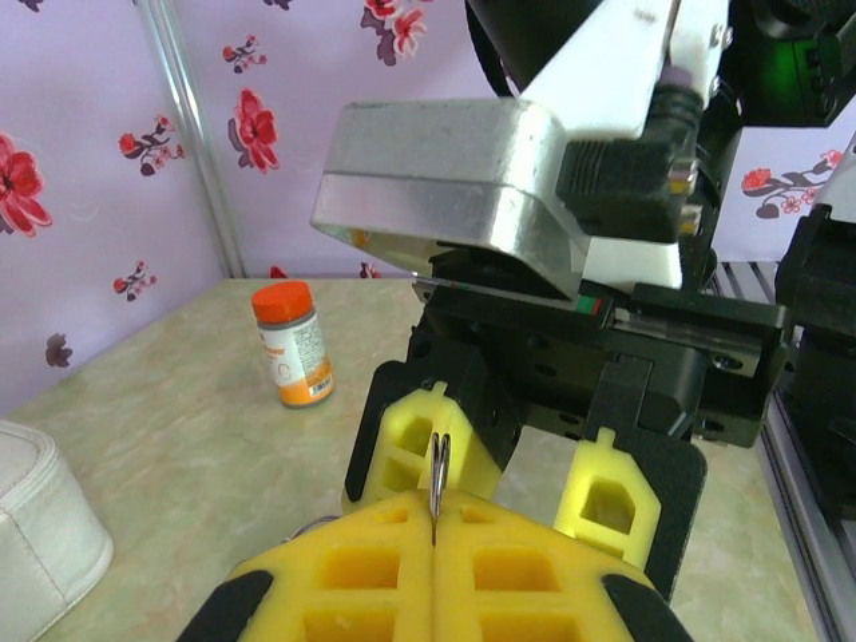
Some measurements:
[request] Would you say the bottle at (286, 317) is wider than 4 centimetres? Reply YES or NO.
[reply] YES
